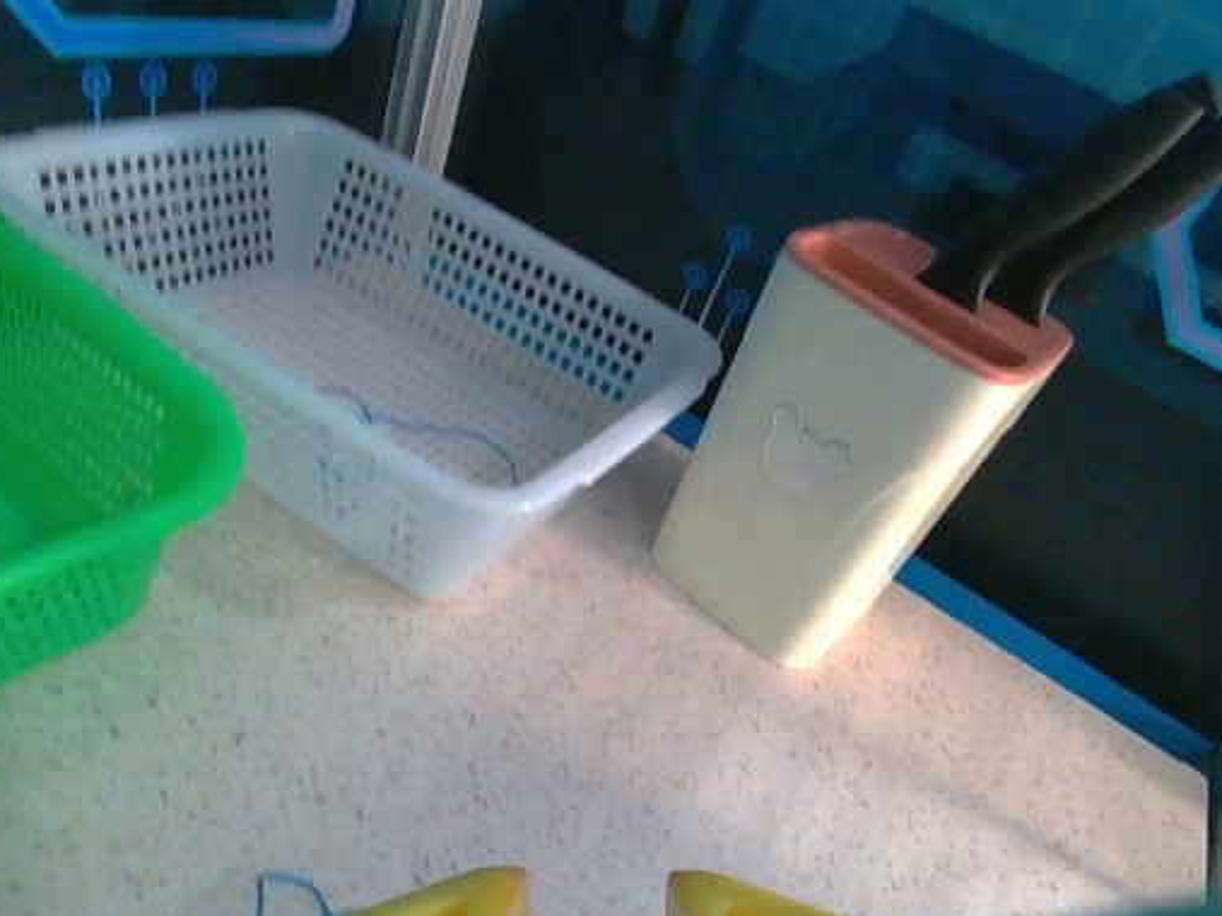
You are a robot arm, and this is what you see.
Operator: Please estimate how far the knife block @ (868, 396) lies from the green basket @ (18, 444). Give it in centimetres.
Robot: 40.7 centimetres
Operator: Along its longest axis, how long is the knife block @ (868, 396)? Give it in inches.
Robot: 8.1 inches
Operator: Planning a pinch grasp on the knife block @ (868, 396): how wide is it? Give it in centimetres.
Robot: 12.9 centimetres
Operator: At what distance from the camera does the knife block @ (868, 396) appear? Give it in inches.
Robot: 17.1 inches
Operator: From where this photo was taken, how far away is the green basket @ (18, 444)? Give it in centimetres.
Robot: 45.0 centimetres
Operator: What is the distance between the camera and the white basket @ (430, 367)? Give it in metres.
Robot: 0.633 metres
